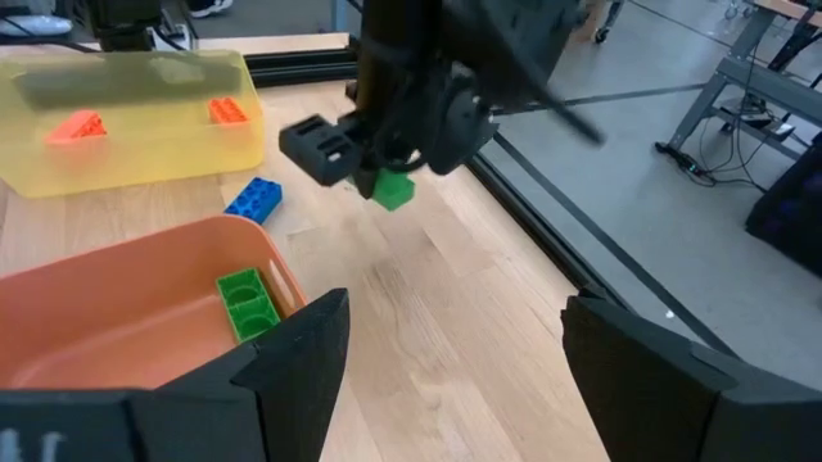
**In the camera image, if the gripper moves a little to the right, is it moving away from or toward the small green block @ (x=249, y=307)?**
away from

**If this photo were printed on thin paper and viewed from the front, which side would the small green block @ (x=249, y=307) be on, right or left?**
left

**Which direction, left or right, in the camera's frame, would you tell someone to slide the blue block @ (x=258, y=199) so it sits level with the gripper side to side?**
right

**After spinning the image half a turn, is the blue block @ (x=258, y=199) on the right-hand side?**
yes

